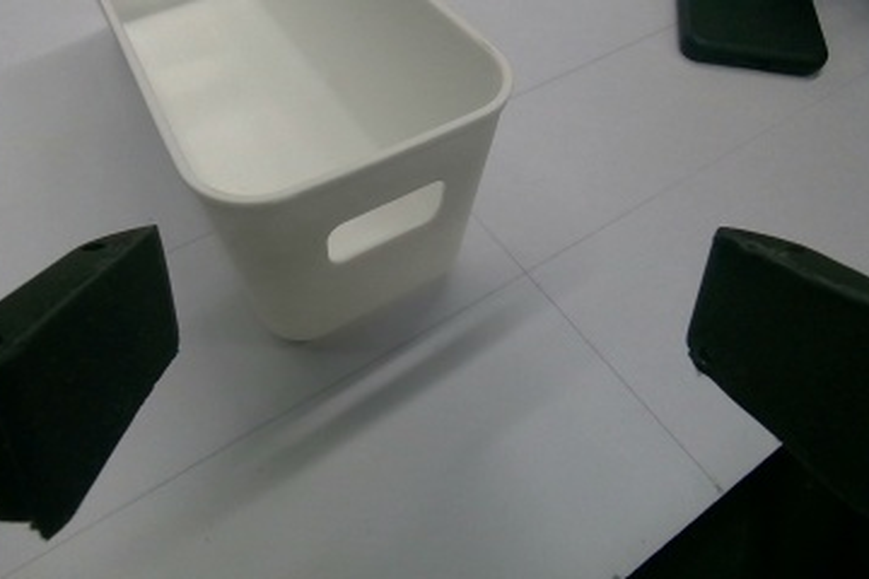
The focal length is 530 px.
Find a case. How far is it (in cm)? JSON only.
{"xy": [749, 30], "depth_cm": 30.5}
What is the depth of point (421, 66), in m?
0.192
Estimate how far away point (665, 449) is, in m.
0.189
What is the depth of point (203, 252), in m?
0.232
